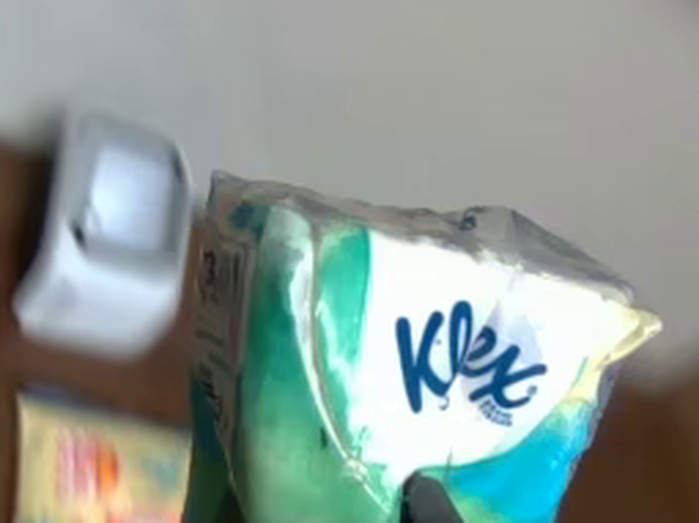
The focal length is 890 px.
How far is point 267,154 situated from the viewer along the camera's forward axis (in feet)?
2.215

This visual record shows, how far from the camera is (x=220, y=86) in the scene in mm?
609

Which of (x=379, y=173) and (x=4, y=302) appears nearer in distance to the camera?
(x=4, y=302)

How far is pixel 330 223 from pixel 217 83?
546mm

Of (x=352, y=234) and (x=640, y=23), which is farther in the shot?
(x=640, y=23)

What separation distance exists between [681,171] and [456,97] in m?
0.256

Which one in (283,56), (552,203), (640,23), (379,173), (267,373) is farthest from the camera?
(552,203)

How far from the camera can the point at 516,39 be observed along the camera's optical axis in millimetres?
624

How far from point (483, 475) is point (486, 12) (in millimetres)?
546

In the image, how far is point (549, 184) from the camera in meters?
0.778

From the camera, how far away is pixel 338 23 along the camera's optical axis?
1.907 ft

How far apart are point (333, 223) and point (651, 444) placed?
103.4 centimetres

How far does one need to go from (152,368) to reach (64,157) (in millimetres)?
151

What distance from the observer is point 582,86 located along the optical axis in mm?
679

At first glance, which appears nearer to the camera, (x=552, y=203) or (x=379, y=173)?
(x=379, y=173)

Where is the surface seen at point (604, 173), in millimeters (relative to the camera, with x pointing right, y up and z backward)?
(220, 77, -778)

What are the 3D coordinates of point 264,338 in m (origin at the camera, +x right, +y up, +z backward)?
(-0.008, -0.007, -0.079)

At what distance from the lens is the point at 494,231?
96mm

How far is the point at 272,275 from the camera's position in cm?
7.8

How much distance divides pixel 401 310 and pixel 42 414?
1.475 feet

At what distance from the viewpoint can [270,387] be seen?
79 millimetres

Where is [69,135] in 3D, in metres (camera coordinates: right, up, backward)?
(-0.169, 0.076, -0.529)

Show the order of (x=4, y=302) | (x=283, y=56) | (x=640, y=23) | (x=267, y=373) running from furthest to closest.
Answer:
(x=640, y=23) → (x=283, y=56) → (x=4, y=302) → (x=267, y=373)
